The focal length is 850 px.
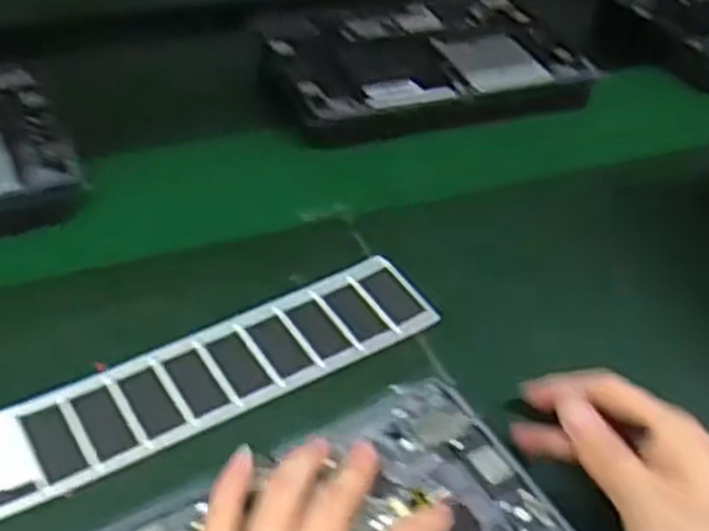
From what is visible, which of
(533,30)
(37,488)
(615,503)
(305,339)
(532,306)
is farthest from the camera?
(533,30)

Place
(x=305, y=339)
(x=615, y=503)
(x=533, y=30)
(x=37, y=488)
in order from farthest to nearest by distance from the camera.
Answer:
(x=533, y=30) → (x=305, y=339) → (x=37, y=488) → (x=615, y=503)

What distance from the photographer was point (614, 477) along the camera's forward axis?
0.376 metres

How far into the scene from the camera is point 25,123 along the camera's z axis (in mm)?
606

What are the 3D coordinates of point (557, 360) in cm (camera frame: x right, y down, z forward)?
(12.0, 5.6, 50.9)

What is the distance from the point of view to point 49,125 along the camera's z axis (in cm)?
61.2

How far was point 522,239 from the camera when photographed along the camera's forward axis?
0.581m

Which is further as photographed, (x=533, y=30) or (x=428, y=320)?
(x=533, y=30)

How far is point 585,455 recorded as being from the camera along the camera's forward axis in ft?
1.265

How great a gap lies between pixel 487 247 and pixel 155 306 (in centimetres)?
22.2

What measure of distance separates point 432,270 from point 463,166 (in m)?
0.099

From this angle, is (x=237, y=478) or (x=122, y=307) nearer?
(x=237, y=478)

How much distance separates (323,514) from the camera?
1.202ft

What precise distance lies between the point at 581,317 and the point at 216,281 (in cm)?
23.0

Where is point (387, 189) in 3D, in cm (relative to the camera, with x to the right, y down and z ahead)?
(2.3, -5.4, 60.7)

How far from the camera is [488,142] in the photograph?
64.1cm

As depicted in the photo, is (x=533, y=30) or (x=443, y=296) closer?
(x=443, y=296)

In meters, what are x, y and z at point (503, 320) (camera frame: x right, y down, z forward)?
(0.093, 0.035, 0.538)

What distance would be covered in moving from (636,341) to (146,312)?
299 mm

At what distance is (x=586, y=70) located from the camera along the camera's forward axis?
0.719m

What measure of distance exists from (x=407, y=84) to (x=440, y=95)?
0.028 m

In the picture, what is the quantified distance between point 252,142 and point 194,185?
0.064 meters

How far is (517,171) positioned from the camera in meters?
0.609
